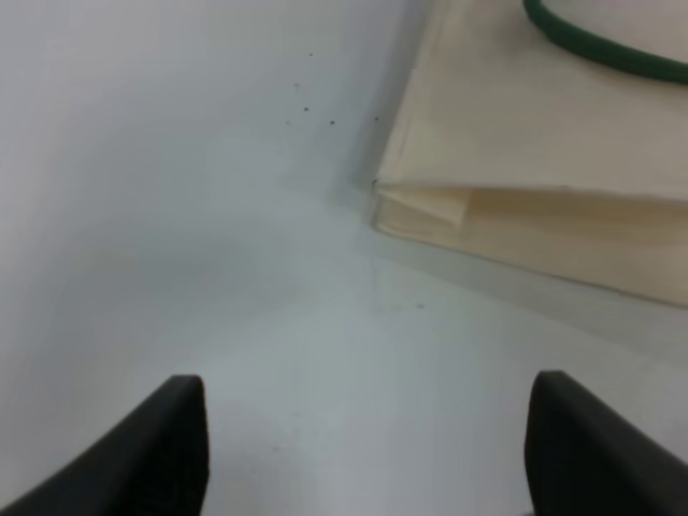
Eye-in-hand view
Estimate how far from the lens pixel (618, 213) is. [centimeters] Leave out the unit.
41.8
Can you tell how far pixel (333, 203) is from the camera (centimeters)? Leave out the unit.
43.0
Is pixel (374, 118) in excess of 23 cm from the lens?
Yes.
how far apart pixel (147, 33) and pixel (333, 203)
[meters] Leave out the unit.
0.210
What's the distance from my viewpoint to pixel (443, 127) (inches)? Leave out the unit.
16.0
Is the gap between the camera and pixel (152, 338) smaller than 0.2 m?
No.
